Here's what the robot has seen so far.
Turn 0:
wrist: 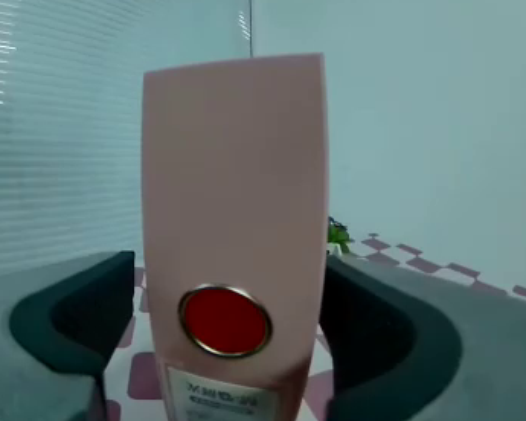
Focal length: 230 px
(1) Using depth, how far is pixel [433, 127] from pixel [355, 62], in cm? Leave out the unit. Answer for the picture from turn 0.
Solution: 43.3
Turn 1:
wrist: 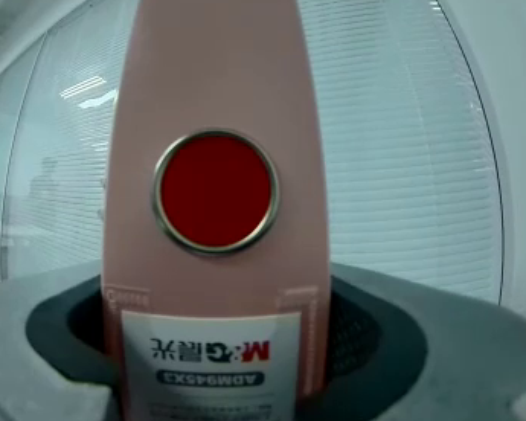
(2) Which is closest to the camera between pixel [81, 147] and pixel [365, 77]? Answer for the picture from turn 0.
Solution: pixel [81, 147]
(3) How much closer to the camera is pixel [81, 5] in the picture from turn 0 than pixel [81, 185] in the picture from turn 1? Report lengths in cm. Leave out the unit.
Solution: 44.5
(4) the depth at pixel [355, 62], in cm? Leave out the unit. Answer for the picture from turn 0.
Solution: 86.7
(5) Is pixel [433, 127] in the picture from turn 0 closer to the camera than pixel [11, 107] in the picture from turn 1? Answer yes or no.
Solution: Yes.
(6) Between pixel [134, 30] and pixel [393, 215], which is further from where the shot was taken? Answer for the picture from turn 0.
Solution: pixel [393, 215]
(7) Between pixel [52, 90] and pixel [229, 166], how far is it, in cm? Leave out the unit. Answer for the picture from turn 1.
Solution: 148.4
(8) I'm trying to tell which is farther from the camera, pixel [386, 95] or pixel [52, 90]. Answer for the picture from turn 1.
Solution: pixel [52, 90]
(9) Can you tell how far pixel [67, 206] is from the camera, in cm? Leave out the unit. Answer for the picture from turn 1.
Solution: 75.1
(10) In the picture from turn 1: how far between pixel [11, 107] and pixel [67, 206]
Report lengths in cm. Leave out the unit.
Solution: 130.2
